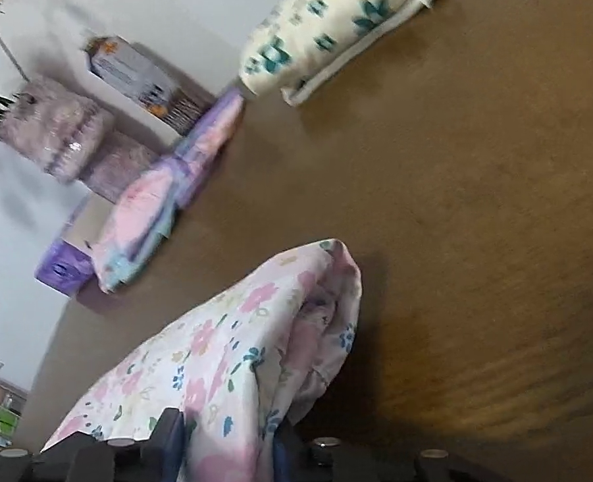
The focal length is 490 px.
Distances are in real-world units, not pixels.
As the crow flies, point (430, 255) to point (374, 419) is 67 millimeters.
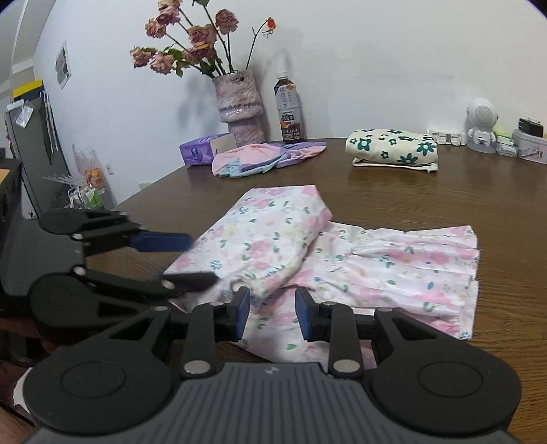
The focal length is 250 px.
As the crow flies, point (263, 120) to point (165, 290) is 747 millimeters.
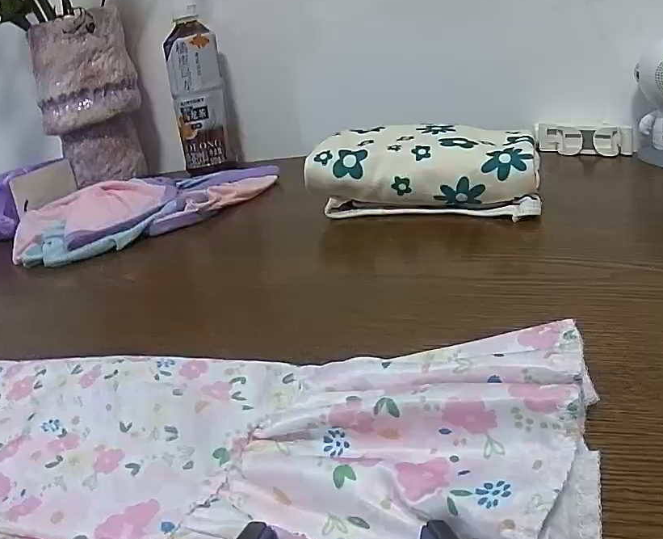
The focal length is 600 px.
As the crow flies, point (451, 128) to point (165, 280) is 254 millimeters.
